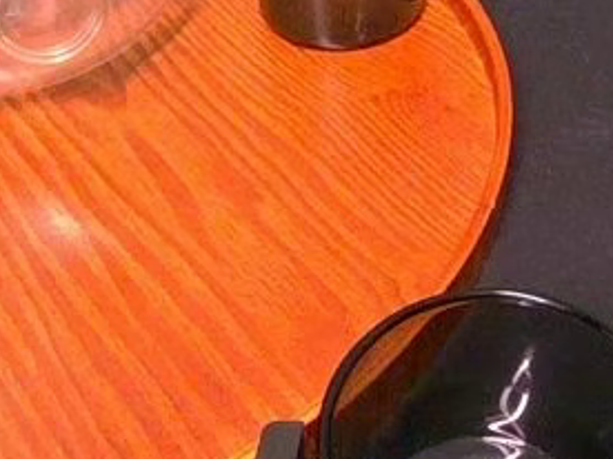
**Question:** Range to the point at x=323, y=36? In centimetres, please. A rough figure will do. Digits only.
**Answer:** 33

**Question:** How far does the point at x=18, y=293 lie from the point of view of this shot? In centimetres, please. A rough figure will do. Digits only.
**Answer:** 27

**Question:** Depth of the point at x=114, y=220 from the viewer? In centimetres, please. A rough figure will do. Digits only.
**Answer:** 28

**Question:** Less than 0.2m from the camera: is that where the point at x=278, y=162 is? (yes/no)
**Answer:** no

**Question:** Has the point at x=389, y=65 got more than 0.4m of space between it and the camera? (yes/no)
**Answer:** no

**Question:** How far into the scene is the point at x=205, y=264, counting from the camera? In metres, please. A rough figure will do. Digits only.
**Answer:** 0.27

